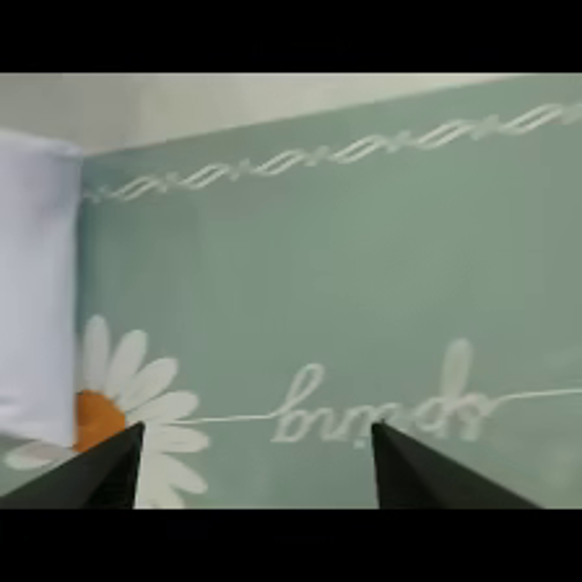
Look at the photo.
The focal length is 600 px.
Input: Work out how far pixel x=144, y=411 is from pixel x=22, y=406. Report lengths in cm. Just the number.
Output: 7.1
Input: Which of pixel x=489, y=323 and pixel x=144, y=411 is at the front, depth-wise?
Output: pixel x=489, y=323
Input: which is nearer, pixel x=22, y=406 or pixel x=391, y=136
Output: pixel x=391, y=136
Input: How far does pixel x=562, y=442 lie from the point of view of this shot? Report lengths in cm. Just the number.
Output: 25.7
